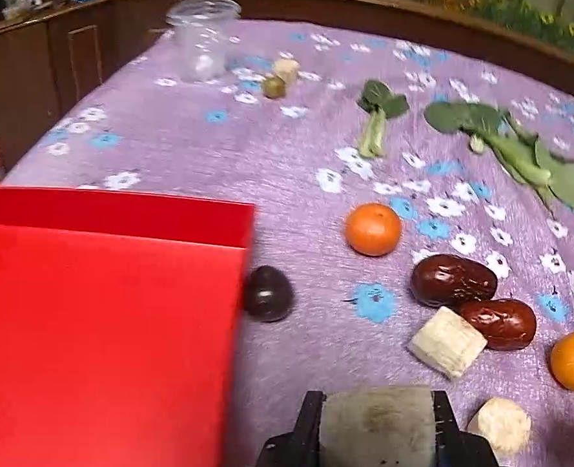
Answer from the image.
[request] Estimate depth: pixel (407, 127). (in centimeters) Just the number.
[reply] 36.6
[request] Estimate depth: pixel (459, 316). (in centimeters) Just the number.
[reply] 17.5
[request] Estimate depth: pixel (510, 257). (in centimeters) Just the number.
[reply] 24.2
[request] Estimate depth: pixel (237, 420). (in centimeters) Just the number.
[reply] 16.2
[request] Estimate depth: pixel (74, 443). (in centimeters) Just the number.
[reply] 14.3
